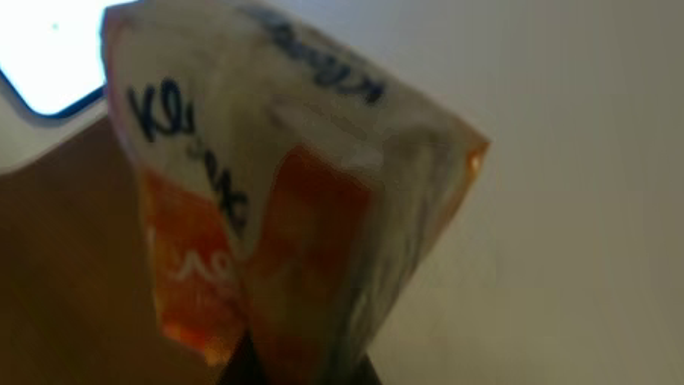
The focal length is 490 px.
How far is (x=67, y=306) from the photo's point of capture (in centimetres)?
30.0

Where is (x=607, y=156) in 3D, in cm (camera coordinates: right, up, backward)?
(12.9, 1.8, -25.1)

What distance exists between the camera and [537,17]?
21.8 cm

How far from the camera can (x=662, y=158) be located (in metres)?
0.239

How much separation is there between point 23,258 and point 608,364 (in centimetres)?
39.5

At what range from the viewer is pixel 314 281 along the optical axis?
6.6 centimetres

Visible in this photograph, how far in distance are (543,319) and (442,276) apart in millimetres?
74

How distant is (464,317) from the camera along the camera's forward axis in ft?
1.345

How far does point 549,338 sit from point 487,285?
0.063m

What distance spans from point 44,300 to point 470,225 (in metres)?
0.272

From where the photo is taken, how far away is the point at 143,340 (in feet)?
1.136

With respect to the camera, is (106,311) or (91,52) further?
(106,311)

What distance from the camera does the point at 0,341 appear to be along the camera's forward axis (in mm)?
268

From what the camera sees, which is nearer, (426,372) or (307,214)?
(307,214)

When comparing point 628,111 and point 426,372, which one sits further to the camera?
point 426,372

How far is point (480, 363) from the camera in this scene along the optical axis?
1.473 ft

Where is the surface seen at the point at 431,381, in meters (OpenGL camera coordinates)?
(0.090, -0.193, -0.523)
